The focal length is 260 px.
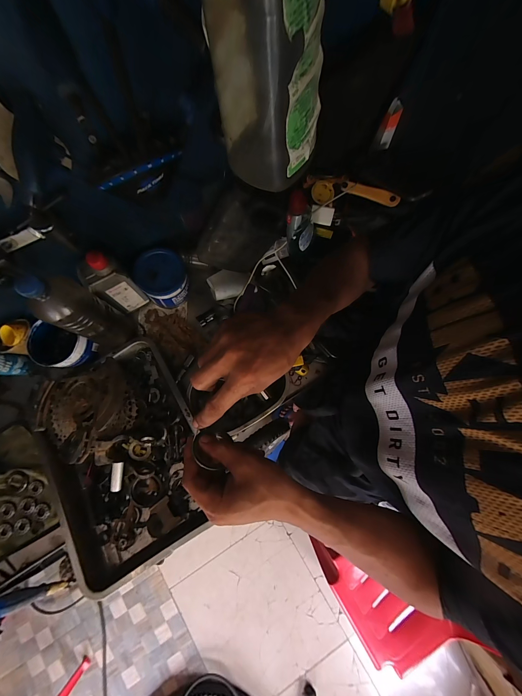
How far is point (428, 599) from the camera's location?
29.3 centimetres

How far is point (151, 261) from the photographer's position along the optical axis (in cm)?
54.2

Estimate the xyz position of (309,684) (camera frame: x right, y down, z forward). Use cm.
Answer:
(20.9, 146.2, 113.0)

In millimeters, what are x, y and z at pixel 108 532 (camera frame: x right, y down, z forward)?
(-289, 352, 494)

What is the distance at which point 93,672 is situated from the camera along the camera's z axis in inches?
45.20

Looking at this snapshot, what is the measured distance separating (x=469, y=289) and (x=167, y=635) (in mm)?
1768

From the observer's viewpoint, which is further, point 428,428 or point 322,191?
point 322,191

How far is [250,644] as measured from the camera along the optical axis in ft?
3.857

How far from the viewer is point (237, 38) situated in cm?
15.3

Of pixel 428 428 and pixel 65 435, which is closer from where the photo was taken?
pixel 428 428

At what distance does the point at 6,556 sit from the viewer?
50.5 centimetres

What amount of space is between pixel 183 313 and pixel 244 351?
1.341 ft

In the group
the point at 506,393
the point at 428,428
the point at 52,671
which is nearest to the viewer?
the point at 506,393

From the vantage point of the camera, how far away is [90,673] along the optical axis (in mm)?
1143

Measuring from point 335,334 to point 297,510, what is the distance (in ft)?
1.201

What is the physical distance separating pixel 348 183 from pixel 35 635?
2156 mm

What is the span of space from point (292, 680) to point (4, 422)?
1579mm

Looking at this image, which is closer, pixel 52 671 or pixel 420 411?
pixel 420 411

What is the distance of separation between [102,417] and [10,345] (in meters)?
0.232

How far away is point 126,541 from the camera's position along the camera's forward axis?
483mm

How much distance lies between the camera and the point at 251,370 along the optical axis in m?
0.259

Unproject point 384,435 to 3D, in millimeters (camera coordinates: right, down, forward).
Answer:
(166, 117, 347)

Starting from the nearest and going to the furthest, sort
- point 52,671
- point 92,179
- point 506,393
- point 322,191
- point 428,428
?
point 506,393 < point 428,428 < point 92,179 < point 322,191 < point 52,671
